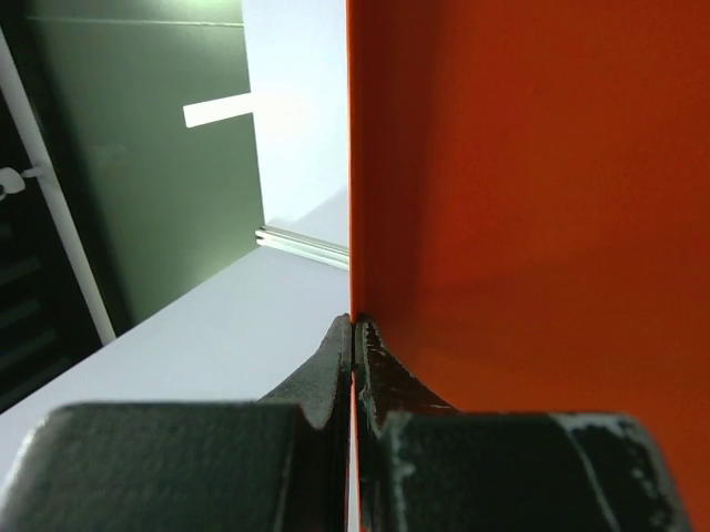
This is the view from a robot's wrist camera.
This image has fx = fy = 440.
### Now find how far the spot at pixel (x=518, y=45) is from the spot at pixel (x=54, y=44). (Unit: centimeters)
144.0

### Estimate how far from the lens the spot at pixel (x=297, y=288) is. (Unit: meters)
0.754

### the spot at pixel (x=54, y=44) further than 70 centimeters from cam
yes

